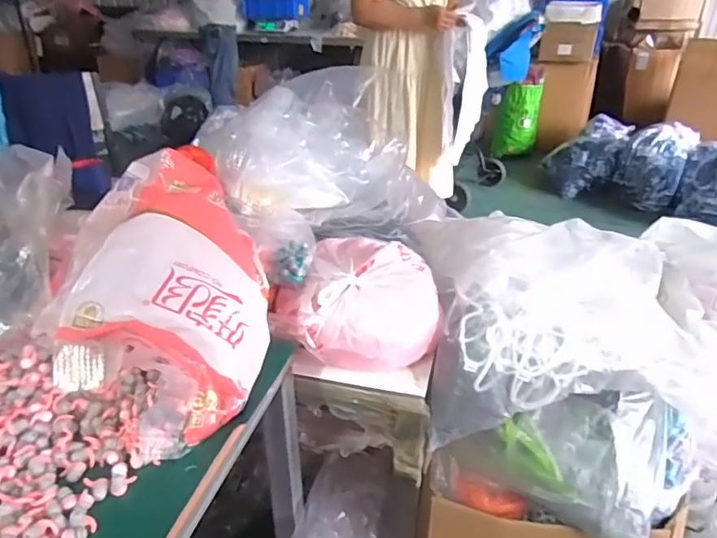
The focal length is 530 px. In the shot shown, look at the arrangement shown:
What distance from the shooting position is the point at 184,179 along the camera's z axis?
0.659 meters

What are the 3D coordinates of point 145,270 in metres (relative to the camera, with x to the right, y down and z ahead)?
(-0.231, 0.001, 0.569)

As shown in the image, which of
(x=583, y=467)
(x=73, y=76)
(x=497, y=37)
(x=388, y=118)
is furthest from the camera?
(x=497, y=37)

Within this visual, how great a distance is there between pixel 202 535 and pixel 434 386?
0.750 metres

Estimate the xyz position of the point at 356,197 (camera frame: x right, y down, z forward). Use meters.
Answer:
(-0.004, -0.136, 0.998)

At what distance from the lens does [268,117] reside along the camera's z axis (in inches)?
37.23

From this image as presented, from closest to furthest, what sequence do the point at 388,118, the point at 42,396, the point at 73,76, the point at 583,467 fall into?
the point at 42,396 < the point at 583,467 < the point at 73,76 < the point at 388,118

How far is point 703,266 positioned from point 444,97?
1082 mm

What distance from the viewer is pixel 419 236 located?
3.431 feet

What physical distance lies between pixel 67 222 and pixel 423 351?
0.600m

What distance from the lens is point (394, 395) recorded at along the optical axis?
741 mm

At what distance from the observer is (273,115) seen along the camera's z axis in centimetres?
95.0

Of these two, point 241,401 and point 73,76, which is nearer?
point 241,401

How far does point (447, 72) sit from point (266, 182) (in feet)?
4.243

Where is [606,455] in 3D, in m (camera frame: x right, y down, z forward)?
(0.356, 0.268, 0.758)

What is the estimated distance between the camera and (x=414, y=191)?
3.227 ft

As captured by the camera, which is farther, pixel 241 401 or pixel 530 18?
pixel 530 18

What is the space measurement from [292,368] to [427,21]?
146.1 centimetres

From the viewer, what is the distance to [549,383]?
74.4 cm

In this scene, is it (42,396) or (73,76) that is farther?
(73,76)

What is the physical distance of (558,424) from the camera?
0.782 metres

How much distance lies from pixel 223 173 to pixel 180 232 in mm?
358

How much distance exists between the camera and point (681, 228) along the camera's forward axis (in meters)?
1.263
